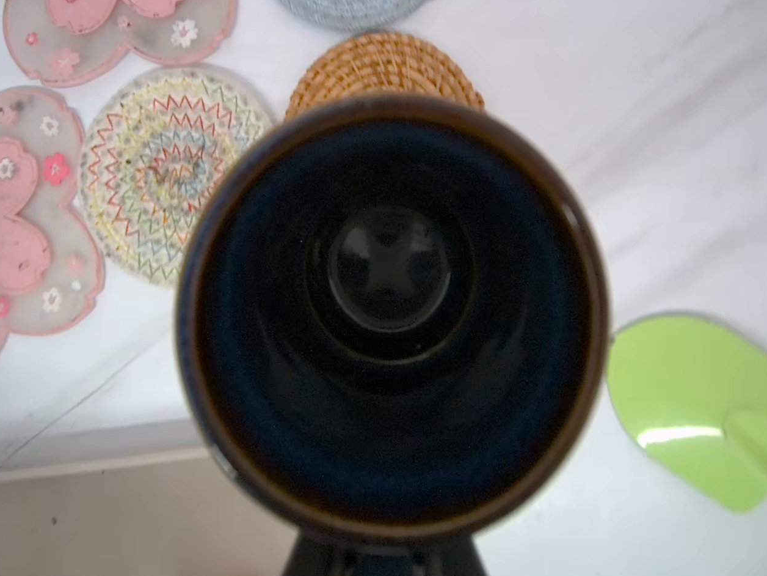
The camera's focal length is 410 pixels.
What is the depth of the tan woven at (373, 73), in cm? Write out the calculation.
Actual size ≈ 8.3 cm
Opposite edges: (302, 76), (462, 70)
Size in pixels = √((462 − 302)² + (76 − 70)²) = 160 px
Distance from the camera = focal length × actual size ÷ size in pixels = 410 × 8.3 ÷ 160 = 21.3 cm
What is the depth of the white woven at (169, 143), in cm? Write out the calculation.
Actual size ≈ 10.6 cm
Opposite edges: (104, 252), (215, 68)
Size in pixels = √((215 − 104)² + (252 − 68)²) = 215 px
Distance from the camera = focal length × actual size ÷ size in pixels = 410 × 10.6 ÷ 215 = 20.2 cm
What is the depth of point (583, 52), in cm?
21.9
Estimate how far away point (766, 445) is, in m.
0.203
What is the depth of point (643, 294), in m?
0.217
